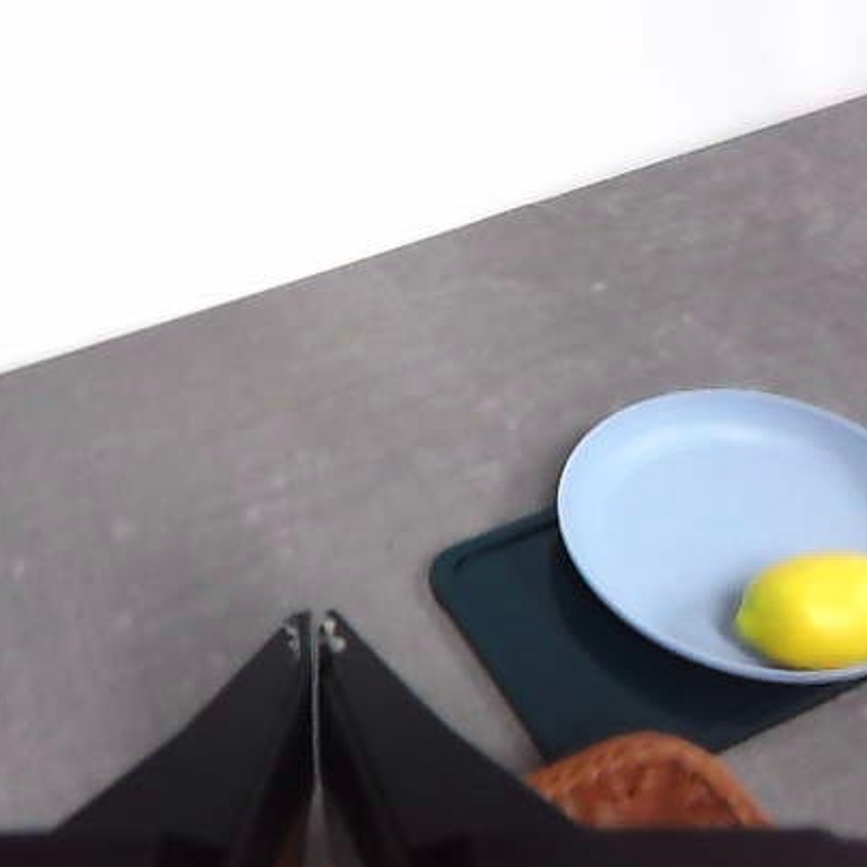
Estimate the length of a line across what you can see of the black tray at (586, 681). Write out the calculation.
Physical span ≈ 17.8 cm
Edges: (431, 568), (741, 739)
Span in the image = sqrt((741 - 431)^2 + (739 - 568)^2) = 354 px
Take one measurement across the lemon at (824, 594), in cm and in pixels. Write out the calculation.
Physical span ≈ 5.4 cm
Edges: (824, 554), (824, 668)
Span in the image = 668 - 554 = 114 px
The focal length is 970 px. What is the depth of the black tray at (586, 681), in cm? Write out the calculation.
Distance from the camera = focal length * physical span / span in the image = 970 * 17.8 / 354 = 48.8 cm
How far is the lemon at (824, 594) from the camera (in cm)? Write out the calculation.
Distance from the camera = focal length * physical span / span in the image = 970 * 5.4 / 114 = 45.9 cm
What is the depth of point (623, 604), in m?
0.526
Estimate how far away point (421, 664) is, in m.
0.524
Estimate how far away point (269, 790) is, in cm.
9.2
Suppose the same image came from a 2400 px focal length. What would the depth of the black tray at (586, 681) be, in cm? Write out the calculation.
Distance from the camera = focal length * physical span / span in the image = 2400 * 17.8 / 354 = 120.7 cm
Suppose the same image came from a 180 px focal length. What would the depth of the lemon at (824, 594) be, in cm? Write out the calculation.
Distance from the camera = focal length * physical span / span in the image = 180 * 5.4 / 114 = 8.5 cm
